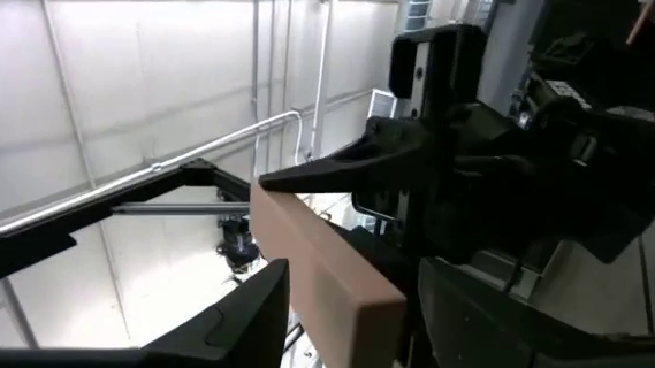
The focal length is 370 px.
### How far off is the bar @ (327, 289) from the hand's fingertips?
0.5 inches

